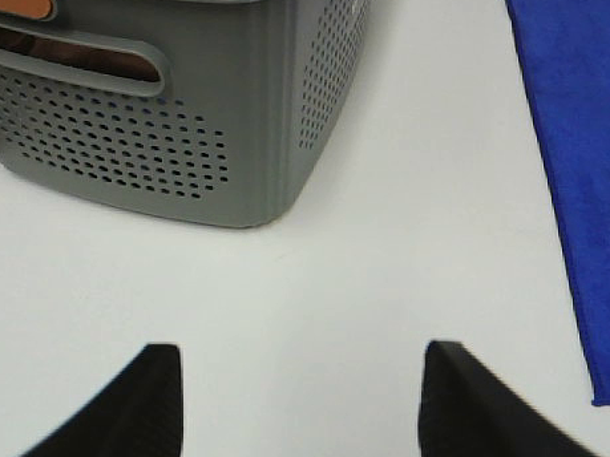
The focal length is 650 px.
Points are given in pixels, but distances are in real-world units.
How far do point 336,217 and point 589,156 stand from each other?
201 millimetres

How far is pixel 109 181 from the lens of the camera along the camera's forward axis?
1.448ft

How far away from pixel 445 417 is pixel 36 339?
14.08 inches

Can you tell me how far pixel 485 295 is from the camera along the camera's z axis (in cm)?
43.0

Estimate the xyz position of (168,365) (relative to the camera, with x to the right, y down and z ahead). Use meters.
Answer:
(-0.022, 0.022, 0.105)

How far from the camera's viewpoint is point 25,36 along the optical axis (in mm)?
383

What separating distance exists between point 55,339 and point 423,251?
0.245 meters

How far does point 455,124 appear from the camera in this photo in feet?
1.748

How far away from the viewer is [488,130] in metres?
0.528

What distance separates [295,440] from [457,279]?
15.2cm

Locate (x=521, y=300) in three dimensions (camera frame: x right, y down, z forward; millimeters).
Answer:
(140, 47, 428)

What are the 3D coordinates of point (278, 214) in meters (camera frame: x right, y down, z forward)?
(-0.018, -0.010, 0.455)

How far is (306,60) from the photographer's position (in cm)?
37.5

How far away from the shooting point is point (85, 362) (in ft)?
1.305

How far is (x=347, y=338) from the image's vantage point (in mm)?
408

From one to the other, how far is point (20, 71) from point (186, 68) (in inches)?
4.26

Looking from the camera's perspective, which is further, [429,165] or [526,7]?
[526,7]

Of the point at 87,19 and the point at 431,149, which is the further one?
the point at 431,149

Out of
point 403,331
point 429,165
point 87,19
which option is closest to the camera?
point 87,19

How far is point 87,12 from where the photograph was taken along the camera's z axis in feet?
1.068

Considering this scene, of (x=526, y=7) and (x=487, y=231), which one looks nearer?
(x=487, y=231)

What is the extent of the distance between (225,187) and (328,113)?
11.2 centimetres

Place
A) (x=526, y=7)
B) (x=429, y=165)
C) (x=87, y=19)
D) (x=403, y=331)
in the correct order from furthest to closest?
(x=526, y=7), (x=429, y=165), (x=403, y=331), (x=87, y=19)
